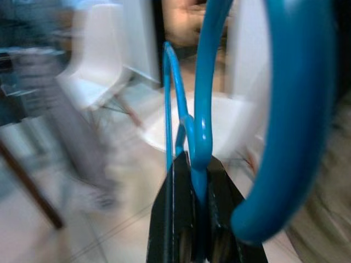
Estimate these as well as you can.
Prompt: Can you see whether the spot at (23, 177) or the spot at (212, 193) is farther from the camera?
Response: the spot at (23, 177)

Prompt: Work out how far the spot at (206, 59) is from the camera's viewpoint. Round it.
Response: 8cm

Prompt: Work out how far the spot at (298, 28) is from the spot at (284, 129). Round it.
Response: 2cm

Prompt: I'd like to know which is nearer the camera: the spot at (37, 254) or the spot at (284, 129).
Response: the spot at (284, 129)

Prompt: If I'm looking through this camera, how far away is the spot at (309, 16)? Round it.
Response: 4cm

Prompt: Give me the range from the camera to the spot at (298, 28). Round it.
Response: 4cm

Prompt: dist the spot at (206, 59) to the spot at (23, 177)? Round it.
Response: 93cm

